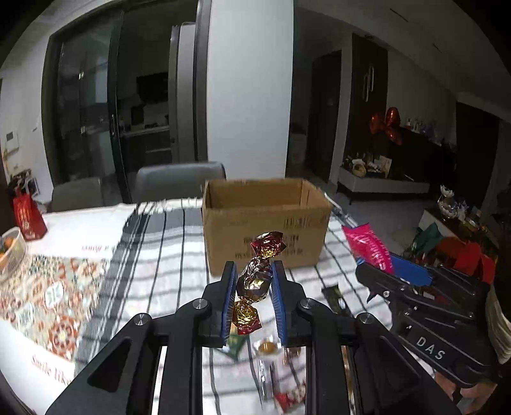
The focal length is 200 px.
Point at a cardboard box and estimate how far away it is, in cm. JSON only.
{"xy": [240, 211], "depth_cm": 31.4}
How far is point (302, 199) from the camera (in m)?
0.471
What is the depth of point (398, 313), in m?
0.084
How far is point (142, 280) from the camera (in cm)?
35.7
